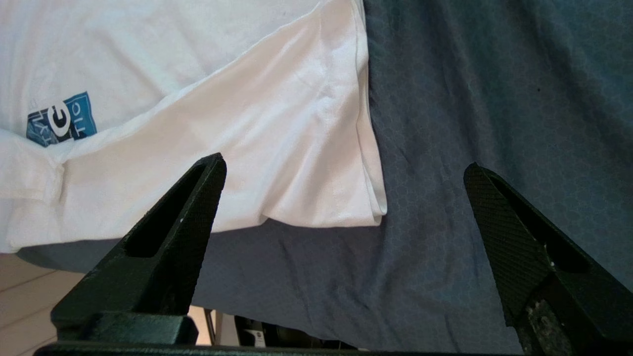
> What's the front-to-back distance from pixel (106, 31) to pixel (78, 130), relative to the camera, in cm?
approximately 5.1 centimeters
